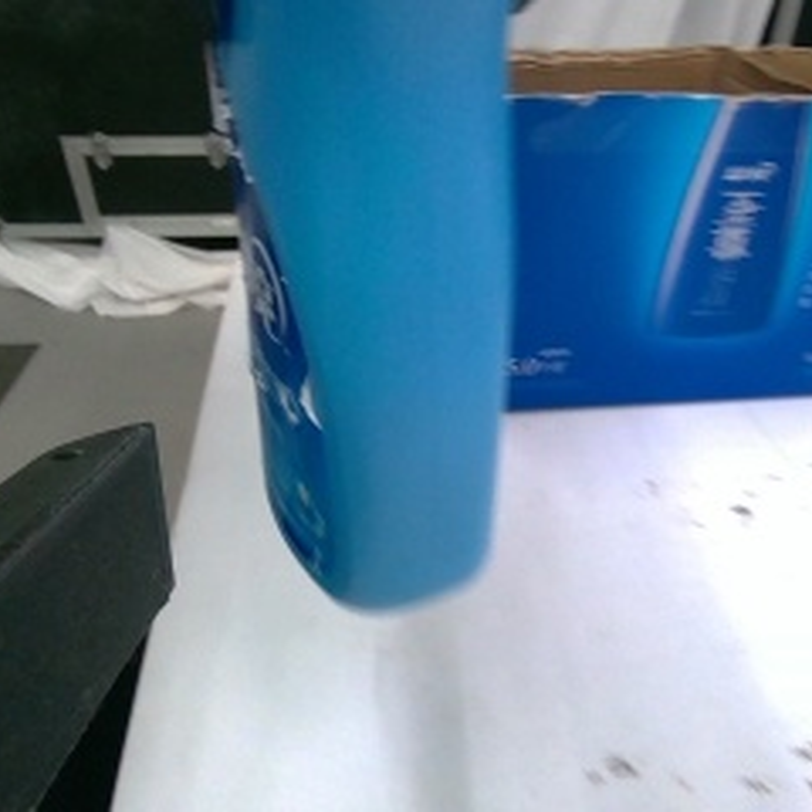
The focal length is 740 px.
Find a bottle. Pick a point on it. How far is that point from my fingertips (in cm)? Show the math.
Where the fingertips would meet: pixel (513, 448), depth ≈ 11.2 cm
Bottle: pixel (363, 79), depth ≈ 9.7 cm
Ahead = object depth - fingertip depth = 9.7 - 11.2 = -1.5 cm
Right of the fingertips ≈ -2.1 cm
Down from the fingertips ≈ -4.9 cm
Total distance = sqrt(ahead^2 + right^2 + down^2) = sqrt((-1.5)^2 + (-2.1)^2 + (-4.9)^2) = 5.5 cm
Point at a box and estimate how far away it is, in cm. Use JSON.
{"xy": [752, 181], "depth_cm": 33.1}
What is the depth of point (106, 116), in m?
1.722
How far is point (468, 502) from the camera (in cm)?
13.1
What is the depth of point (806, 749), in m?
0.248
